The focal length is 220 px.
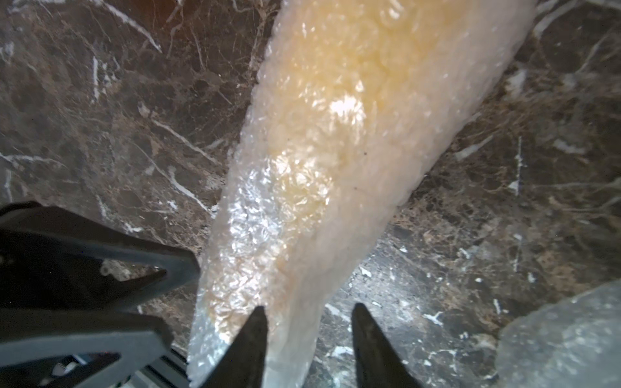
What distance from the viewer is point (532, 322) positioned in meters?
0.146

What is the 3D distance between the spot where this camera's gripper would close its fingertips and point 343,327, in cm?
11.1

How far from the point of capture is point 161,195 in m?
0.226

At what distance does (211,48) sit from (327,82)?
0.519ft

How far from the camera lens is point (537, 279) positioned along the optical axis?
0.142 metres

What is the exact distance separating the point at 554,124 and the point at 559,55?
3.6cm

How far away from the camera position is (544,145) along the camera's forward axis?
0.433ft

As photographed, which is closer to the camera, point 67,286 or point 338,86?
point 338,86

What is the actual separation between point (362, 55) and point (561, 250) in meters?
0.171

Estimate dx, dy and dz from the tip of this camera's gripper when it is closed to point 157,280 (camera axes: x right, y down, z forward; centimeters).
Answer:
(-8.5, -0.5, 2.6)

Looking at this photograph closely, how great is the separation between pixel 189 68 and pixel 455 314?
28.6cm

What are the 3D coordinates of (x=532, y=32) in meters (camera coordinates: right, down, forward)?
(0.130, -0.087, 0.126)

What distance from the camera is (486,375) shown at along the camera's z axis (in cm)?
15.9

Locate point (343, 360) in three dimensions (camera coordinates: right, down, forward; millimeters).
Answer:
(30, 138, 191)

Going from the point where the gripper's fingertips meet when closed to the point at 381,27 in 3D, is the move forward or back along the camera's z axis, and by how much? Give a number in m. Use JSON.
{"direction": "back", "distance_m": 0.019}

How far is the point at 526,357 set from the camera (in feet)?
0.486

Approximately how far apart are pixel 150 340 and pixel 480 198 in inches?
7.56

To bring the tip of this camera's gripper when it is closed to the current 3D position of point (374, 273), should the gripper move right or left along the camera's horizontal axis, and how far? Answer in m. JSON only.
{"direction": "right", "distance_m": 0.051}

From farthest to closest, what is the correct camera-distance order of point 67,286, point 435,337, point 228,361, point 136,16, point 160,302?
point 160,302 → point 136,16 → point 435,337 → point 67,286 → point 228,361

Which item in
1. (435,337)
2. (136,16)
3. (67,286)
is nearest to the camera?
(67,286)

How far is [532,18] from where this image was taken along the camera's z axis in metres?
0.126

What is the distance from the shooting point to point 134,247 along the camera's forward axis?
4.23 inches

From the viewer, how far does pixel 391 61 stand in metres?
0.078

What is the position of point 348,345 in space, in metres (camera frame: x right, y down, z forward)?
(0.034, 0.122, 0.187)

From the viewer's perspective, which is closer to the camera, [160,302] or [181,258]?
[181,258]

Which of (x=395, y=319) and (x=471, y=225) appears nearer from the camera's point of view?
(x=471, y=225)

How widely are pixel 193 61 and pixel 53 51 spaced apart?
0.636 ft
